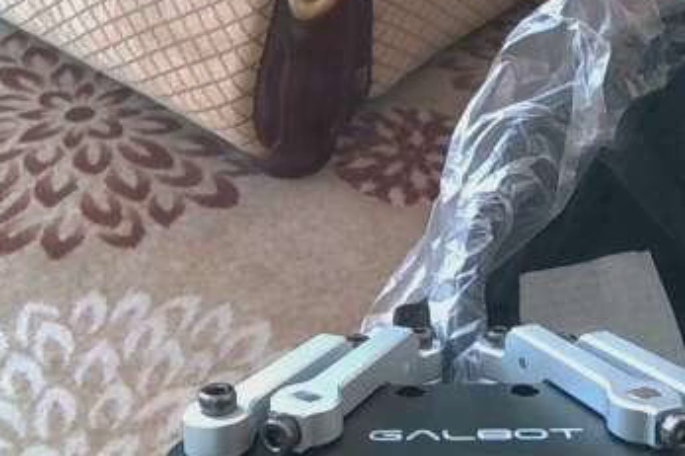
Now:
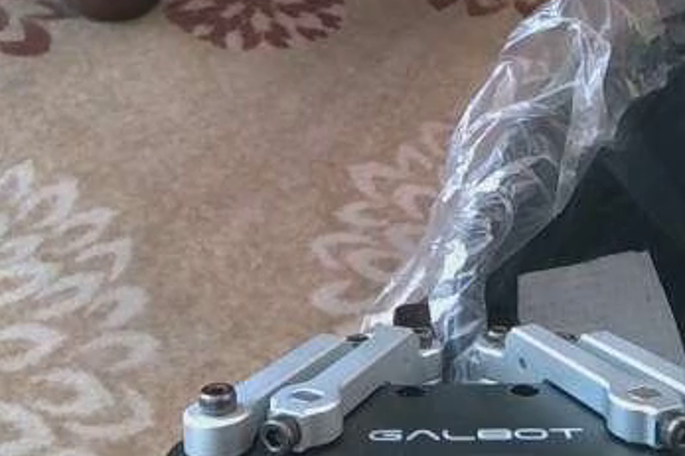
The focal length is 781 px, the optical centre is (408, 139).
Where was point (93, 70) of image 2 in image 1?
[277, 221]
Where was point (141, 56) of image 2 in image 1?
[317, 209]
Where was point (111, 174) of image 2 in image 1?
[299, 317]
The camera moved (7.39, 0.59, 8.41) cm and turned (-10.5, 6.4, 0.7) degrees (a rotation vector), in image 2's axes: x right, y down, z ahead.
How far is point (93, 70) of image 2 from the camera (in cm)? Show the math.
Match in image 1: (277, 221)
Lens distortion: small
Corrected for the turn = (277, 221) rotated by (10.5, -6.4, -0.7) degrees = (186, 80)
Shift in x = 186 − 93 = 93 px
Pixels from centre = 186 − 408 = -222 px
Depth = (focal length × move right − pixels from centre × move ahead) ÷ shift = (781 × 7.39 − (-222) × 8.41) ÷ 93 = (5771.59 − (-1867.02)) ÷ 93 = 7638.61 ÷ 93 = 82.1 cm
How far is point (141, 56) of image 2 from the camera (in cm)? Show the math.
Match in image 1: (317, 209)
Lens distortion: small
Corrected for the turn = (317, 209) rotated by (10.5, -6.4, -0.7) degrees = (227, 67)
Shift in x = 227 − 141 = 86 px
Pixels from centre = 227 − 408 = -181 px
Depth = (focal length × move right − pixels from centre × move ahead) ÷ shift = (781 × 7.39 − (-181) × 8.41) ÷ 86 = (5771.59 − (-1522.21)) ÷ 86 = 7293.8 ÷ 86 = 84.8 cm
